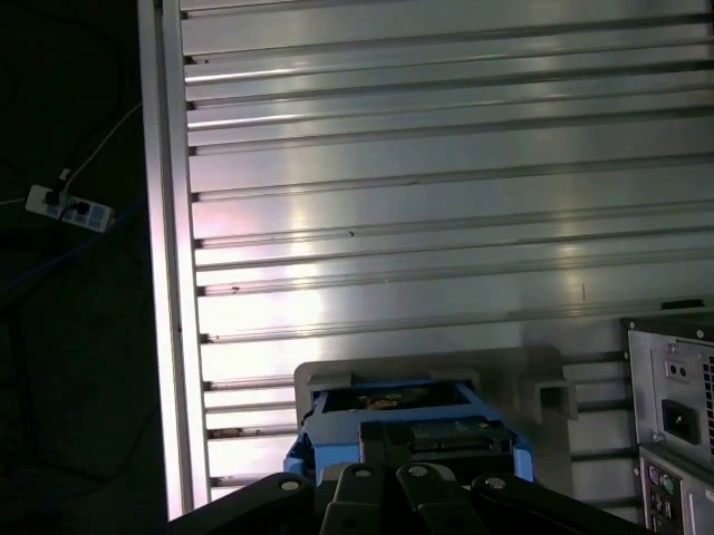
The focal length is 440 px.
[request] Can you tell if the disk at (447, 430) is closer to the camera than the spot at (551, 49)? (yes/no)
[reply] yes
[request] What's the camera's distance to the spot at (460, 188)? Reply in plain English.
[reply] Depth: 36.6 cm.
[request] How far into the scene is the spot at (198, 297), counting from the camera? Reply in plain English.
[reply] Roughly 37.1 cm.
[request] What depth does the camera see the spot at (659, 323) at? Reply in plain English.
[reply] The depth is 31.7 cm.
[request] How much larger is the depth of the spot at (375, 62) than that of the spot at (710, 430)? Reply in plain English.
[reply] Roughly 8.1 cm farther from the camera.
[request] What distance is the spot at (300, 370) from the camera at? Reply in plain English.
[reply] I'd say 35.9 cm.
[request] Can you measure the disk at (447, 430) to the spot at (198, 297)? Reply in plain English.
[reply] ~24.0 cm
